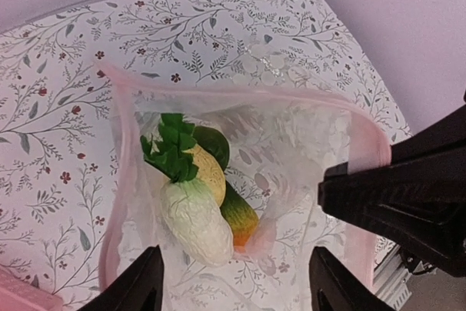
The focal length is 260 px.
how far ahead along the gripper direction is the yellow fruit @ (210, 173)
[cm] 16.7 centimetres.
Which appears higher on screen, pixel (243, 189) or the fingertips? Pixel (243, 189).
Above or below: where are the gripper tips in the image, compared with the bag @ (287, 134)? Below.
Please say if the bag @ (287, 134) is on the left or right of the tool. Right.
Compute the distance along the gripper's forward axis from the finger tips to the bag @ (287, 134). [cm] 33.3 centimetres.
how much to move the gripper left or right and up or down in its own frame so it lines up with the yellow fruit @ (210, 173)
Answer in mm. 28 millimetres to the left; 77 millimetres down.
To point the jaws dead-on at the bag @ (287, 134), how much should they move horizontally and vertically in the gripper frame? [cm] 8.6 centimetres to the right; 11.4 centimetres down.
